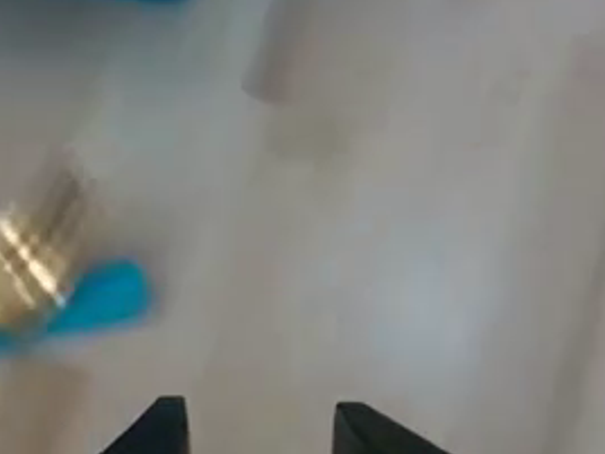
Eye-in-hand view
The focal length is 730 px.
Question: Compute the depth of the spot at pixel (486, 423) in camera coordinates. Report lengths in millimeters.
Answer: 226

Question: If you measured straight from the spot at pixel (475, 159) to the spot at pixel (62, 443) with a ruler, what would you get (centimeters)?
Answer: 15.5

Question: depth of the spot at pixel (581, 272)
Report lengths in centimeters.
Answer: 23.5

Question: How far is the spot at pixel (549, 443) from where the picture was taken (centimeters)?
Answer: 22.7

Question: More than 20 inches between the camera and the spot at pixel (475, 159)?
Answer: No

